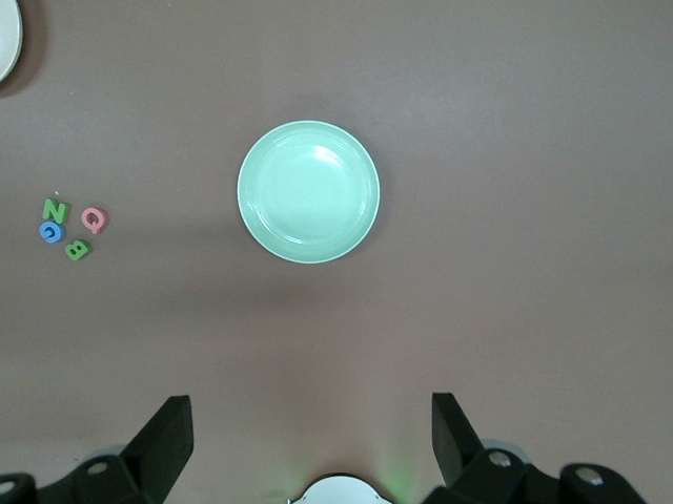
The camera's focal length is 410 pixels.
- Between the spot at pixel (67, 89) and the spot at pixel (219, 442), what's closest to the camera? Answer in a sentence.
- Looking at the spot at pixel (67, 89) and the spot at pixel (219, 442), the camera sits closer to the spot at pixel (67, 89).
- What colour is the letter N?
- Green
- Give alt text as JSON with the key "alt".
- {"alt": "Overhead view of a round plate and a small cluster of toy letters on a plain surface"}
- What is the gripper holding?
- The gripper isn't holding anything.
